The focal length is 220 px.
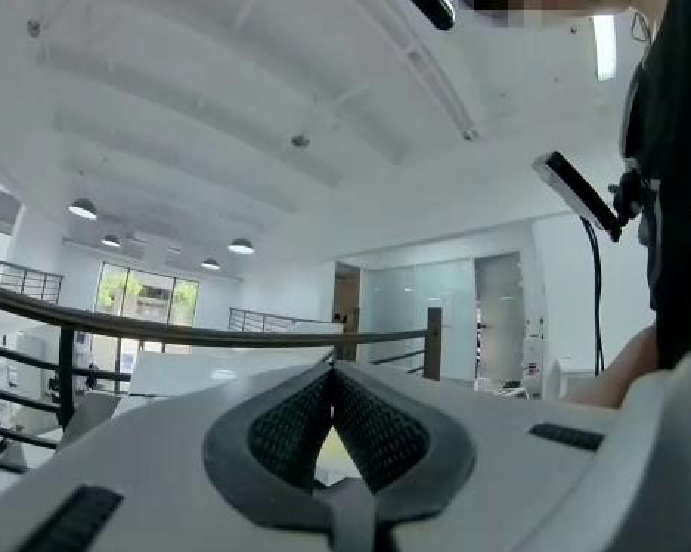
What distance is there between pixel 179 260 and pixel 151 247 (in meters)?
1.025

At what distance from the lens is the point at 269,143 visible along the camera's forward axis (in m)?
3.327

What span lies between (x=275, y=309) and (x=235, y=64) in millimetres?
5515

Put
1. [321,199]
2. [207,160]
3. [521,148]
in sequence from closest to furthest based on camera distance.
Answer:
1. [521,148]
2. [207,160]
3. [321,199]

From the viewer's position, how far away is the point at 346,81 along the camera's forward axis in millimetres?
2197

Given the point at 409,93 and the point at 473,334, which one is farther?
the point at 473,334

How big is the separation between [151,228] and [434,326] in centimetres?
754.8

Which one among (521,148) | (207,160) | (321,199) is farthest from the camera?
(321,199)

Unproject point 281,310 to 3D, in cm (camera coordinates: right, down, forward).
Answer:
(-171.4, 95.4, 587.7)

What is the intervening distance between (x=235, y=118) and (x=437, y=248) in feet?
15.431

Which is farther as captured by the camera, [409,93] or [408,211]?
[408,211]

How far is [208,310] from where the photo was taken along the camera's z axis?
261.75 inches

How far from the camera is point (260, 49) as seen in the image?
1664mm

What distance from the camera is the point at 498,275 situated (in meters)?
4.205

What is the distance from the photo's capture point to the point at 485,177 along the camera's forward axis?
2.593 meters

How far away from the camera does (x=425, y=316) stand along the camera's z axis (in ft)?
16.572

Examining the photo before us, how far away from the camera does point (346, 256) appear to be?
417.6 centimetres

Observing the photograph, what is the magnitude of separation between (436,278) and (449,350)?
1.624m

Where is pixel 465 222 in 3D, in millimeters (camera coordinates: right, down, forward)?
(1617, -691, 2754)

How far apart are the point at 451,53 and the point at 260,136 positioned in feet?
10.043

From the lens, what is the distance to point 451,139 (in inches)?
117.44

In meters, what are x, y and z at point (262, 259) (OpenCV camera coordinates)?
(-2.420, -0.467, 6.222)

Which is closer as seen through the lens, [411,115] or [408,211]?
[411,115]
